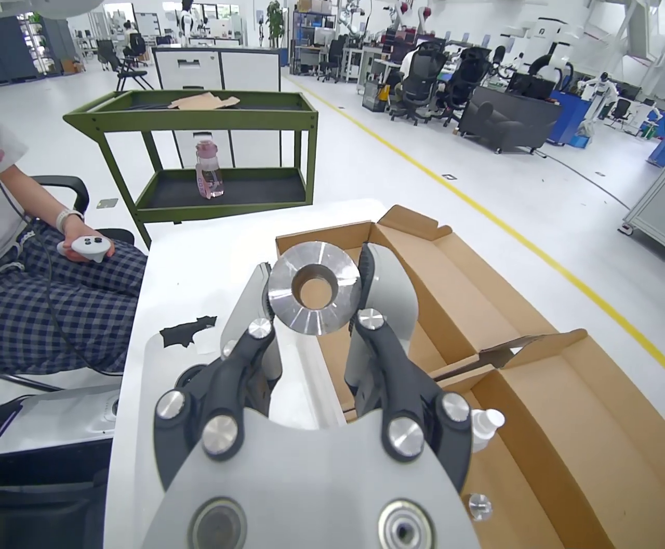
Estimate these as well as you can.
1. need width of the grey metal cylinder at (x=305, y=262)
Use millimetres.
I'd estimate 40 millimetres.
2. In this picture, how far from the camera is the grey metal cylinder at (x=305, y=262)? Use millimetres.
The depth is 112 millimetres.
